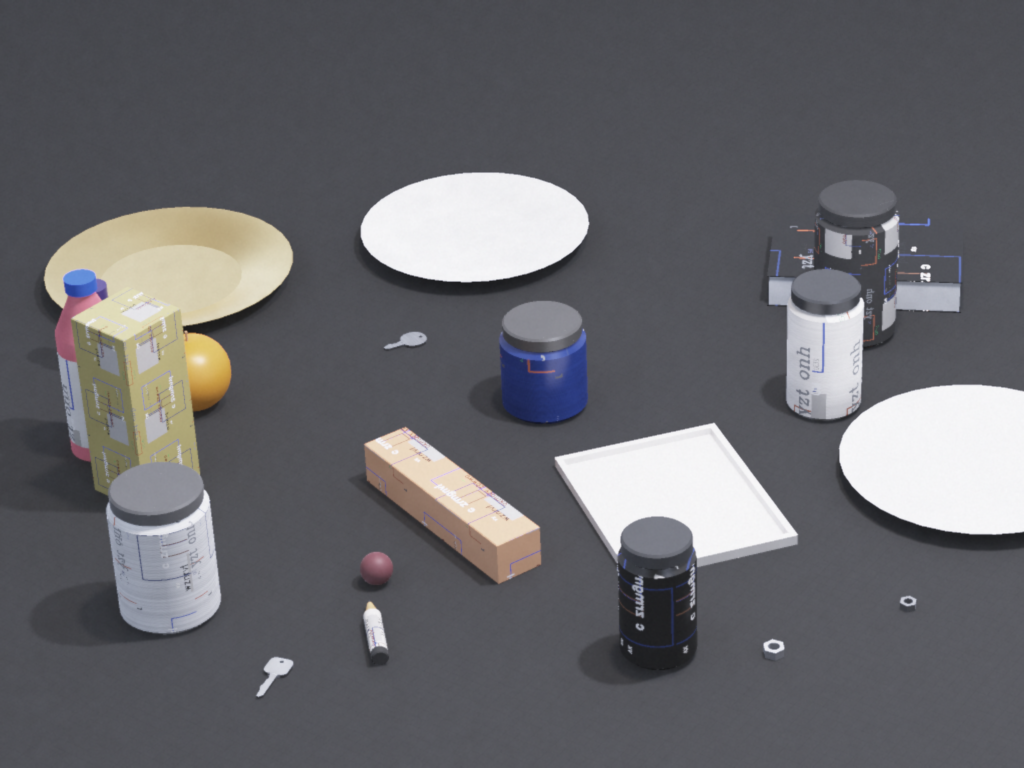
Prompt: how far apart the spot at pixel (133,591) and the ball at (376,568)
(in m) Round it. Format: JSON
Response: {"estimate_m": 0.2}

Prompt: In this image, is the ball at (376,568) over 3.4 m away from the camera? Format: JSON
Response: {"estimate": false}

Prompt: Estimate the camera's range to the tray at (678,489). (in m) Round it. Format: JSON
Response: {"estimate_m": 2.6}

